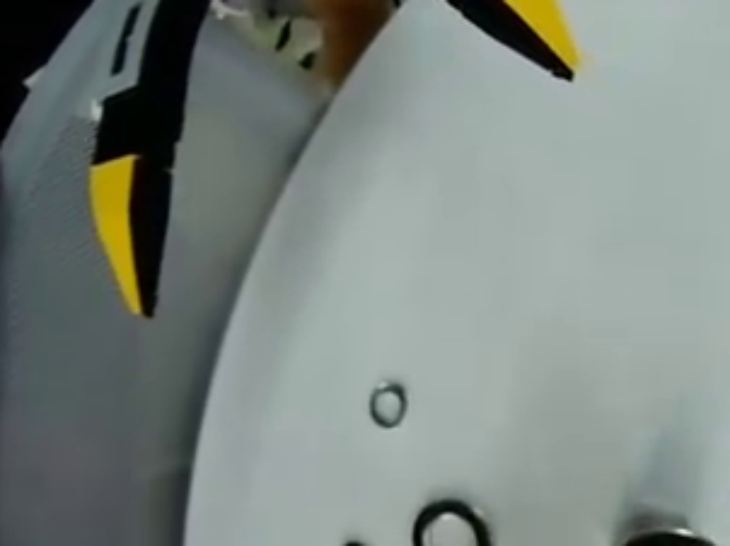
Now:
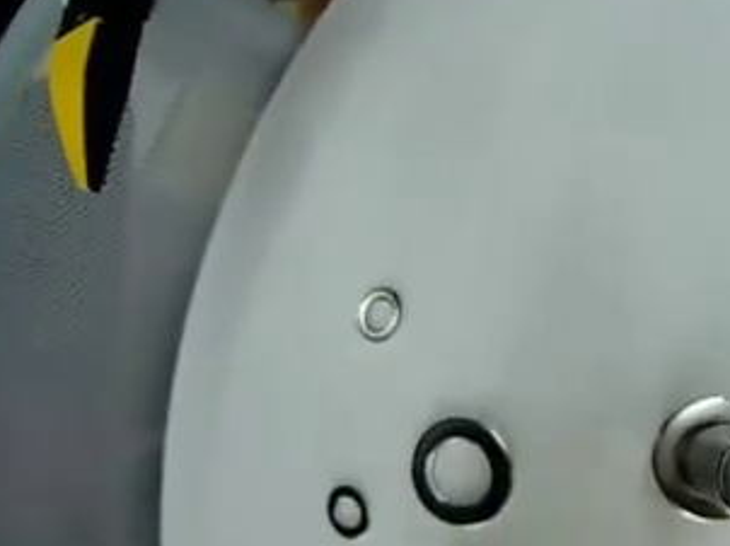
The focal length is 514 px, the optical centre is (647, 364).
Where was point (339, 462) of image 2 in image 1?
[349, 523]
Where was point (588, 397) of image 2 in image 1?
[560, 489]
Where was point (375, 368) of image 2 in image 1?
[382, 450]
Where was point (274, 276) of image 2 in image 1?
[294, 353]
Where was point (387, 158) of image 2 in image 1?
[396, 258]
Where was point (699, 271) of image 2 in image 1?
[659, 388]
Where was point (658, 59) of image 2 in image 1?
[640, 180]
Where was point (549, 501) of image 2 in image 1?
out of view
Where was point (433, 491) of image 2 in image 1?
out of view
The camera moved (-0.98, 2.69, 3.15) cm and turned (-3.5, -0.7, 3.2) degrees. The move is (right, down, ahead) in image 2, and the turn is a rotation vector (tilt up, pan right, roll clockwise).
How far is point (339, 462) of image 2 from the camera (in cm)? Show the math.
Match in image 1: (349, 523)
Lens distortion: too large to triangulate
Depth ≈ 15.3 cm
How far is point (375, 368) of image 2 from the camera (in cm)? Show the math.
Match in image 1: (382, 450)
Lens distortion: too large to triangulate
Depth ≈ 15.8 cm
